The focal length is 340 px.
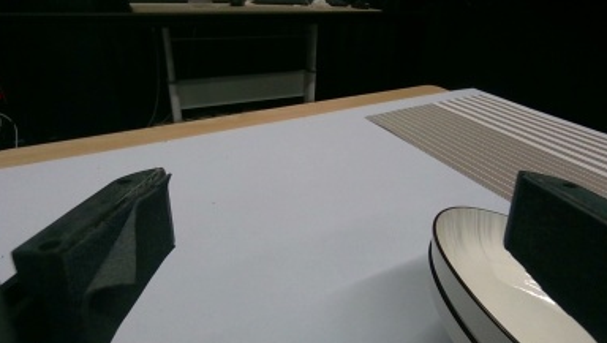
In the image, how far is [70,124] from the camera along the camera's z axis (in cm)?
151.2

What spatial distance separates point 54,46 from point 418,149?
5.080 ft

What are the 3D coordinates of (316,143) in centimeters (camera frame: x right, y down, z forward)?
(1.8, -3.7, 45.1)

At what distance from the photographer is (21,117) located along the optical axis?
4.899 feet

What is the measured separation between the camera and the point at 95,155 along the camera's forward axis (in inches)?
15.73

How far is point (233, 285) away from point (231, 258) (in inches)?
1.07

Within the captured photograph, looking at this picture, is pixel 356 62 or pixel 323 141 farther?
pixel 356 62

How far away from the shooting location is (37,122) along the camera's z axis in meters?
1.505

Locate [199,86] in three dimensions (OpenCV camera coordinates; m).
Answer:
(-0.508, -0.419, 1.677)

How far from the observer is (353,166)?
400 mm

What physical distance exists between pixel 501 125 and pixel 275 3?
1.142 meters

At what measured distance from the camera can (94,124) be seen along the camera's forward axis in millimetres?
1516

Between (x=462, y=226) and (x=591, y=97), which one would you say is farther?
(x=591, y=97)

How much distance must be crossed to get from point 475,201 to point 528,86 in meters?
0.769

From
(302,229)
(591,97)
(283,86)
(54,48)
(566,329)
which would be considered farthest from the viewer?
(283,86)

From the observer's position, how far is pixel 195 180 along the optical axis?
1.185 ft

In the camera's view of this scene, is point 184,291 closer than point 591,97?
Yes

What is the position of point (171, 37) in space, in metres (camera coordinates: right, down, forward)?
(-0.594, -0.605, 1.530)

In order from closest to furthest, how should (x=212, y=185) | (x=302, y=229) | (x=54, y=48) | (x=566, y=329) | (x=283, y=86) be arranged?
(x=566, y=329), (x=302, y=229), (x=212, y=185), (x=54, y=48), (x=283, y=86)

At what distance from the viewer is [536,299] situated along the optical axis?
0.762 ft

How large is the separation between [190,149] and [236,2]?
3.610ft

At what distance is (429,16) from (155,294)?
142.1 centimetres

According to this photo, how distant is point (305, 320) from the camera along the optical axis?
0.737ft
